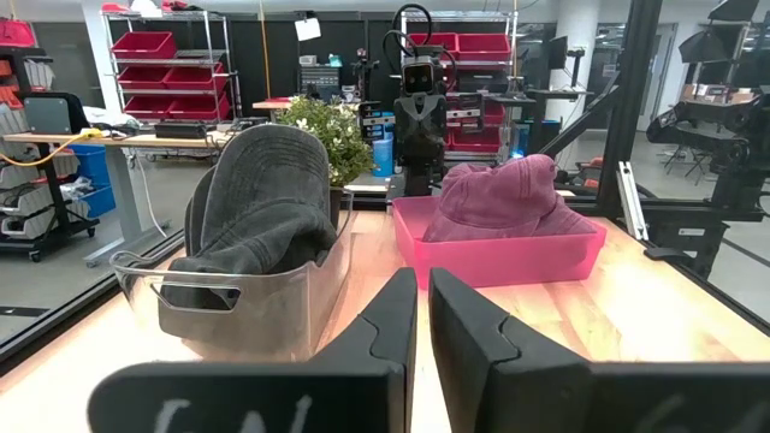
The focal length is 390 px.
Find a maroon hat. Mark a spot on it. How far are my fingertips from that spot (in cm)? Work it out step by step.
Where the fingertips would meet: at (424, 287), depth ≈ 11.0 cm
Maroon hat: at (501, 202), depth ≈ 49.1 cm
Forward = object depth - fingertip depth = 49.1 - 11.0 = 38.1 cm
Right of the fingertips ≈ 13.2 cm
Down from the fingertips ≈ -4.1 cm
Distance = sqrt(forward^2 + right^2 + down^2) = sqrt(38.1^2 + 13.2^2 + (-4.1)^2) = 40.5 cm
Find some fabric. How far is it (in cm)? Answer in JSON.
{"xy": [266, 232], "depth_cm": 34.9}
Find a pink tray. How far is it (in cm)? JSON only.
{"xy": [517, 260], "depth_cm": 50.9}
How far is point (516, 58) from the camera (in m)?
5.038
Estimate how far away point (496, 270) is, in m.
0.507
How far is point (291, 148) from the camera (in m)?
0.403
